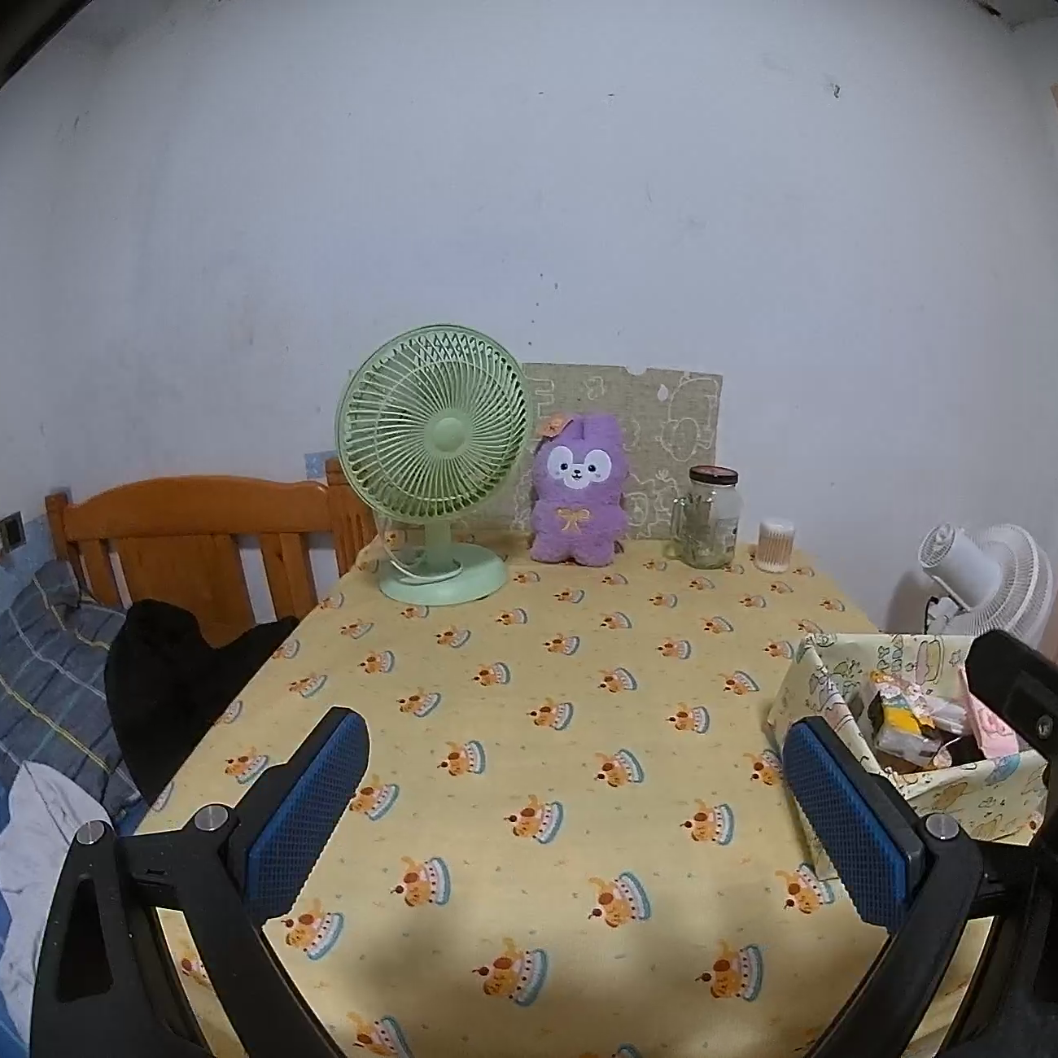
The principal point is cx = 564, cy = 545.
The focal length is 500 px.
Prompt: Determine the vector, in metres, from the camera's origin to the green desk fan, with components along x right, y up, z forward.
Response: (-0.138, 0.107, 0.494)

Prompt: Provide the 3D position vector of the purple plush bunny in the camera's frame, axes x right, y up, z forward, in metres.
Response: (0.005, 0.100, 0.693)

